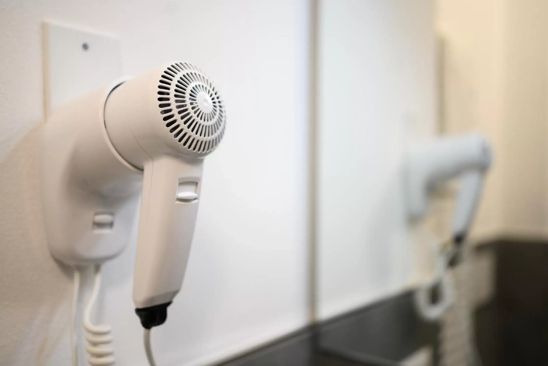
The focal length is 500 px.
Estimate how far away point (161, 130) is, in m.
0.345
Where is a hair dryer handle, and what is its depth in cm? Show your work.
Position in the image: (166, 229)
Opposite edges: (141, 321), (177, 158)
Size in the image = √((177 − 141)² + (321 − 158)²) = 167 px
Real size ≈ 12.4 cm
Distance from the camera = focal length × real size ÷ size in the image = 500 × 12.4 ÷ 167 = 37.1 cm
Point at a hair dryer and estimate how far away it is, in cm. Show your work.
Position in the image: (117, 167)
Opposite edges: (143, 325), (157, 68)
Size in the image = √((157 − 143)² + (325 − 68)²) = 257 px
Real size ≈ 19.2 cm
Distance from the camera = focal length × real size ÷ size in the image = 500 × 19.2 ÷ 257 = 37.4 cm
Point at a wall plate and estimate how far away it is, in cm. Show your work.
Position in the image: (76, 63)
Opposite edges: (44, 87), (113, 36)
Size in the image = √((113 − 44)² + (87 − 36)²) = 86 px
Real size ≈ 7.3 cm
Distance from the camera = focal length × real size ÷ size in the image = 500 × 7.3 ÷ 86 = 42.4 cm
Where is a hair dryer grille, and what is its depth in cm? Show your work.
Position in the image: (191, 107)
Opposite edges: (173, 64), (210, 151)
Size in the image = √((210 − 173)² + (151 − 64)²) = 95 px
Real size ≈ 6.7 cm
Distance from the camera = focal length × real size ÷ size in the image = 500 × 6.7 ÷ 95 = 35.3 cm
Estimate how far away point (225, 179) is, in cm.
55.4
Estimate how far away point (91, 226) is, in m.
0.418
